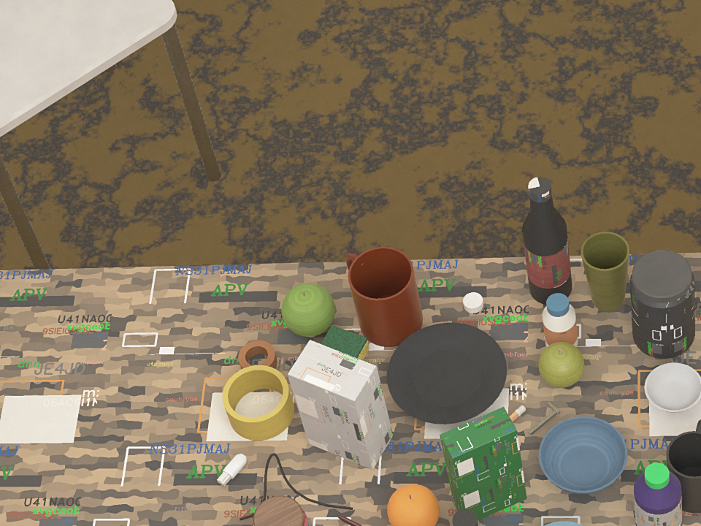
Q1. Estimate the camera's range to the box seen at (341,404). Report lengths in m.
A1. Roughly 2.63 m.

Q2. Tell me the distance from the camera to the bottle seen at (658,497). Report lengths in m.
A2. Roughly 2.54 m.

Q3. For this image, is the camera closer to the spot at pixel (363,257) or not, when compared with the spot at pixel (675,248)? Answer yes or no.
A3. Yes.

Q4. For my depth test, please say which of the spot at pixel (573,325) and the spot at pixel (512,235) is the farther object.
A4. The spot at pixel (512,235).

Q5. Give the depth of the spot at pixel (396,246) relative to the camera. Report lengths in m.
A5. Roughly 3.79 m.

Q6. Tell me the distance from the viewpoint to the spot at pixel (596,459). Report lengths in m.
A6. Roughly 2.70 m.

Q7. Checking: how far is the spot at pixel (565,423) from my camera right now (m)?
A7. Roughly 2.70 m.

